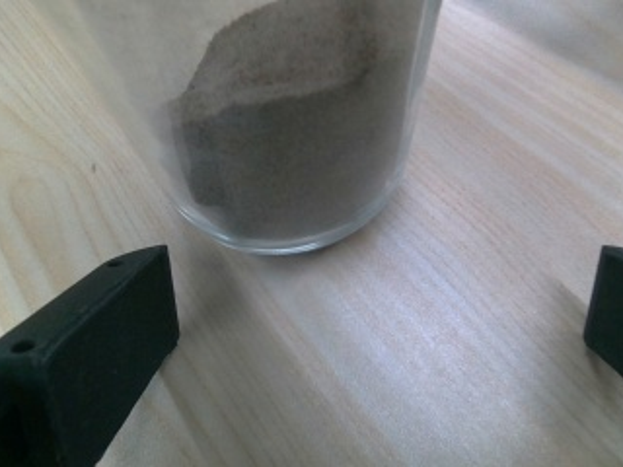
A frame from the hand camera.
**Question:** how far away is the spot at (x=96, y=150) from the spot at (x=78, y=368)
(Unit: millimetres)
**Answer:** 65mm

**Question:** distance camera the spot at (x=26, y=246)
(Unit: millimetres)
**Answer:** 89mm

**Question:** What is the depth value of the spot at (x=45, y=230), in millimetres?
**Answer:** 90mm

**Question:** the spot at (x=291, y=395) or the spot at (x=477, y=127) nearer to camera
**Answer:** the spot at (x=291, y=395)

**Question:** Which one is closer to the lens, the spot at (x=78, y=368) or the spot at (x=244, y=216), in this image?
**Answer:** the spot at (x=78, y=368)

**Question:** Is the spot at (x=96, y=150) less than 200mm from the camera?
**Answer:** yes

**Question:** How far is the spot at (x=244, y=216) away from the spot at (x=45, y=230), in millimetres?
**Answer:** 47mm

